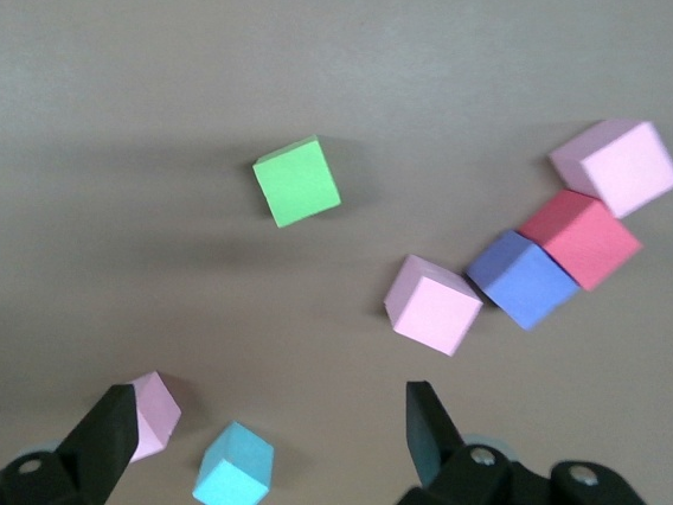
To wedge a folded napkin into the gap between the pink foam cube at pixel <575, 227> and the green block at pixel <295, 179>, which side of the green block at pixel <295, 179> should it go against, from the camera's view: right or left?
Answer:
right
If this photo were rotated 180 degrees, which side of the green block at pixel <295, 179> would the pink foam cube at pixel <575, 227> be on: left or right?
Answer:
left
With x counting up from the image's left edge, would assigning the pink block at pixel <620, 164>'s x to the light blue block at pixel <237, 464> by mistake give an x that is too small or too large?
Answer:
too large
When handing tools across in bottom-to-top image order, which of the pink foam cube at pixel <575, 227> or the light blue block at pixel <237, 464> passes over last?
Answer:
the pink foam cube
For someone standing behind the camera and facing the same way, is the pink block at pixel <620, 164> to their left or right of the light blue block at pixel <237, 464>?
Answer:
right
